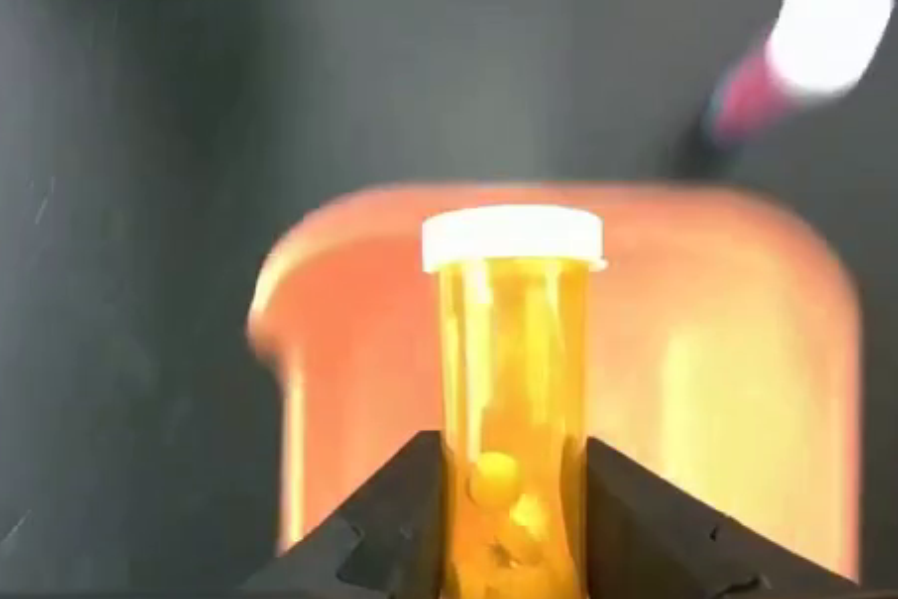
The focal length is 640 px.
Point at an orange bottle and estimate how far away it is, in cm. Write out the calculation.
Position in the image: (508, 433)
Edges: (441, 436), (585, 436)
Apparent size = 585 - 441 = 144 px
Physical size: about 2.1 cm
Depth = focal length * physical size / apparent size = 640 * 2.1 / 144 = 9.3 cm
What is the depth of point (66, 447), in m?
0.23
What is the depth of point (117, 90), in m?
0.24
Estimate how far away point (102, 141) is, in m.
0.24
